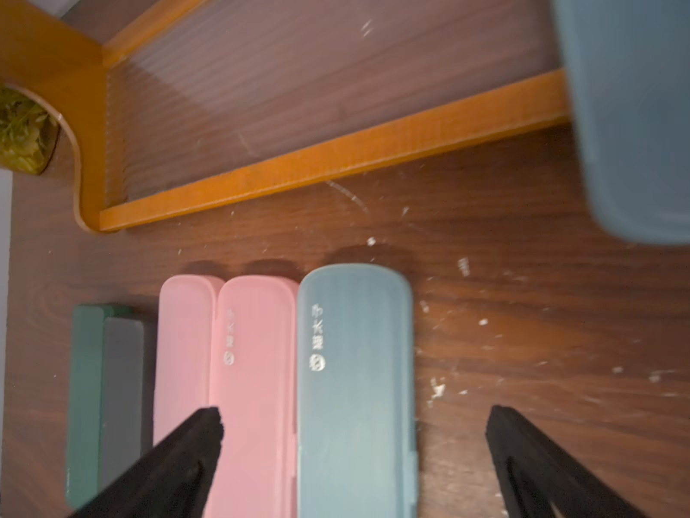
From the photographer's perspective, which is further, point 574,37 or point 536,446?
point 574,37

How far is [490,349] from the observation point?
0.502 ft

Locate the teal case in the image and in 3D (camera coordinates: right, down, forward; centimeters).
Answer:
(354, 414), at (0.6, 8.3, 16.5)

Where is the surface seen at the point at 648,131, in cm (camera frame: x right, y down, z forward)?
(10.3, -4.1, 10.0)

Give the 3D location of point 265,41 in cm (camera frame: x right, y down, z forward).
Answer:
(-6.1, -15.6, 22.3)

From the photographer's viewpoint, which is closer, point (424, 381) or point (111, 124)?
point (424, 381)

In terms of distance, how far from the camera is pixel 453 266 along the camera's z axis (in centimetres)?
16.4

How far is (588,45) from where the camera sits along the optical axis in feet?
0.36

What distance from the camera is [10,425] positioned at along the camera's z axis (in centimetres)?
43.7

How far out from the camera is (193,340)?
231 mm

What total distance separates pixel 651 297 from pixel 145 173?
0.38 metres

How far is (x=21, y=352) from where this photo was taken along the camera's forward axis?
432 millimetres

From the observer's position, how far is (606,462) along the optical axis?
0.433ft

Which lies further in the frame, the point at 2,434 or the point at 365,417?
the point at 2,434

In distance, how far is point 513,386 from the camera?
0.15m

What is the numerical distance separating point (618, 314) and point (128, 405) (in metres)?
0.36

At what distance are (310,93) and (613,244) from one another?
0.19 meters

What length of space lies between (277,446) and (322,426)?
0.04m
